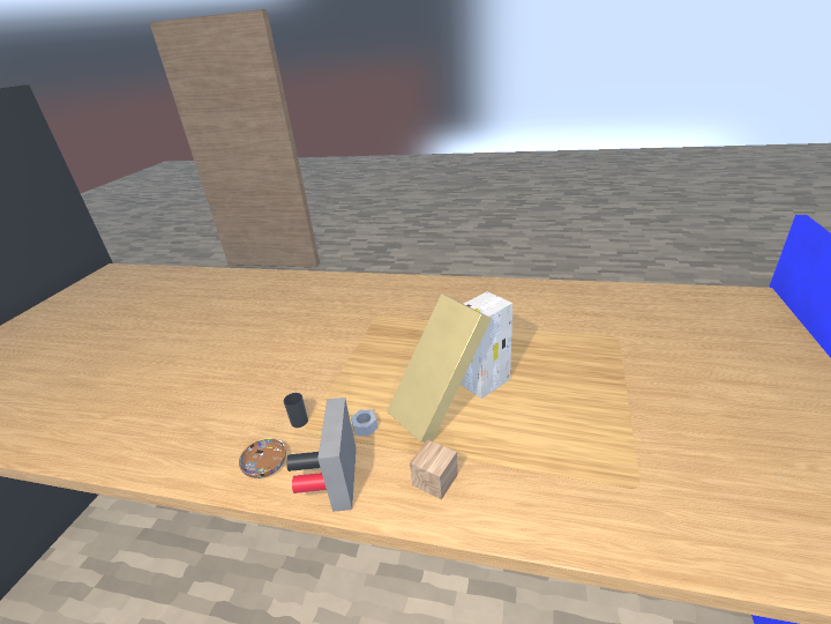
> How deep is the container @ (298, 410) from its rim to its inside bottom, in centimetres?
4.3
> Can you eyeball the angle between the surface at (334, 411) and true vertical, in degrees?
90
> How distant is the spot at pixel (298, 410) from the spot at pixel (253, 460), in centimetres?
10.1
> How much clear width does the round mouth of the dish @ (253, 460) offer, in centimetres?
6.8
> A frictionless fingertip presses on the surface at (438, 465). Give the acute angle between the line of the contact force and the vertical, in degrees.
1
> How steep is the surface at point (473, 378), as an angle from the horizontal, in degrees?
90
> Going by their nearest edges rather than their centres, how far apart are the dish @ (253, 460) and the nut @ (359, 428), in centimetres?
11.0
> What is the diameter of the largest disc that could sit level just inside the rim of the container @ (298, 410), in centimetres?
3.0
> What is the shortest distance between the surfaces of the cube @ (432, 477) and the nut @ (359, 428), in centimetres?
11.3
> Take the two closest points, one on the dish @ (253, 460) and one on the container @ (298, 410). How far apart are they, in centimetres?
4.4
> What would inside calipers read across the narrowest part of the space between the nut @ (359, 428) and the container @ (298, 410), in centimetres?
8.1
